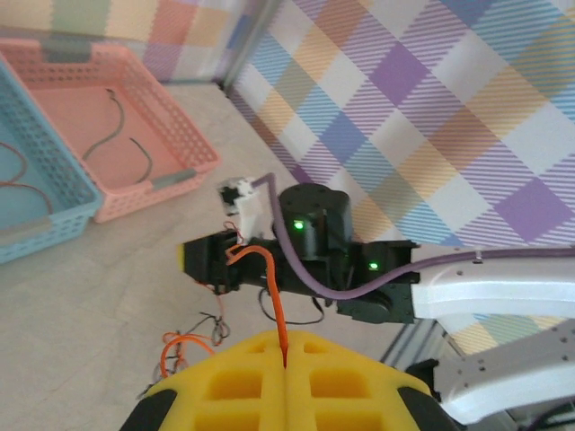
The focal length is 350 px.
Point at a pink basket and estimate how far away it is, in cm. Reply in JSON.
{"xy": [73, 80], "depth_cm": 59.8}
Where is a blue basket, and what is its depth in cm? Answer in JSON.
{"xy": [30, 229], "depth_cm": 35.8}
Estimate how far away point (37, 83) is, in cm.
55.6
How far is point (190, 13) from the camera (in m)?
0.698
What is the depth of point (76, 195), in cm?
44.8
